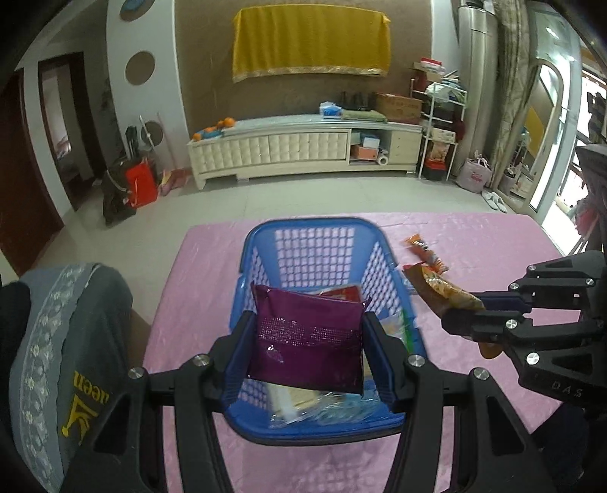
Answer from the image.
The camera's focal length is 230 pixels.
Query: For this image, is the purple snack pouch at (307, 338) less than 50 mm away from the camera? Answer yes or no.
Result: no
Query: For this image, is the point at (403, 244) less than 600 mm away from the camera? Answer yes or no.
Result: yes
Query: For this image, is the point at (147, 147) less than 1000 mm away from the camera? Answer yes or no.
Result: no
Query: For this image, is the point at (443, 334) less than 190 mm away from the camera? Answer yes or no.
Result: no
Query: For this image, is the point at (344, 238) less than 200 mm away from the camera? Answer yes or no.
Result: no
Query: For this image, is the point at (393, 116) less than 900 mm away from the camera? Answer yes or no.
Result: no
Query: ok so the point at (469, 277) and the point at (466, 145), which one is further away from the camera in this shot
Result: the point at (466, 145)
